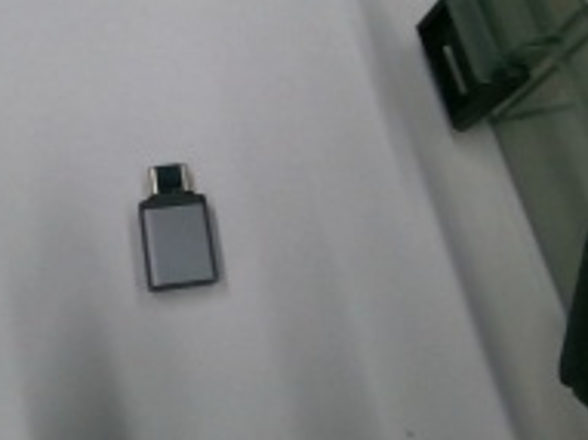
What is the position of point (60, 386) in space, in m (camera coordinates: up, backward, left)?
(-0.033, -0.128, 0.047)

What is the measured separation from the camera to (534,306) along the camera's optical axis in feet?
0.50

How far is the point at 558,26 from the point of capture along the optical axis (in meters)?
0.13

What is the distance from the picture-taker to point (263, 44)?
0.520 ft

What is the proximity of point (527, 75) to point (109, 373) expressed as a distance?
0.10 metres

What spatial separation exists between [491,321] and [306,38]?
75mm

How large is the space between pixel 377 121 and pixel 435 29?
2.4 centimetres

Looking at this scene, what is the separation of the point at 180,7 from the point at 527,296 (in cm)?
10.1

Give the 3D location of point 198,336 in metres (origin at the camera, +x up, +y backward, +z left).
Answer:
(-0.024, -0.137, 0.020)

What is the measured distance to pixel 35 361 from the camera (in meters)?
0.13

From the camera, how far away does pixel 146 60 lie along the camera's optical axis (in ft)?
0.50

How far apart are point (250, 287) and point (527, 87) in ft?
0.22

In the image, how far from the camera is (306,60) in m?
0.16

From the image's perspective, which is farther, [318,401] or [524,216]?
[524,216]

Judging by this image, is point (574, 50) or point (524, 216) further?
point (524, 216)

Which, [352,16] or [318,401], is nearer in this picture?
[318,401]

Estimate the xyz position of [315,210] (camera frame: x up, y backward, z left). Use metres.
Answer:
(0.002, -0.149, -0.004)

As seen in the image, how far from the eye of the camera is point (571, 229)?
5.65 inches

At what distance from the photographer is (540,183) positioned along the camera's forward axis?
15.0 centimetres

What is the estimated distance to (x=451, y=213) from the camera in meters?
0.16

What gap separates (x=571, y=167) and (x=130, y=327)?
0.09 meters
